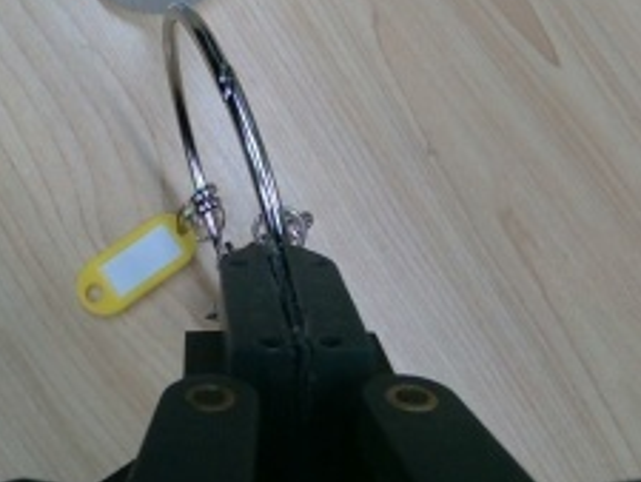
(1) is the camera less than 9 centimetres away from the yellow tag
(yes/no)
Solution: no
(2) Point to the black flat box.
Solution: This photo doesn't show any black flat box.
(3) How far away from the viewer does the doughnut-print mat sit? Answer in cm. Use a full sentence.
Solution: The camera can't see the doughnut-print mat from here.
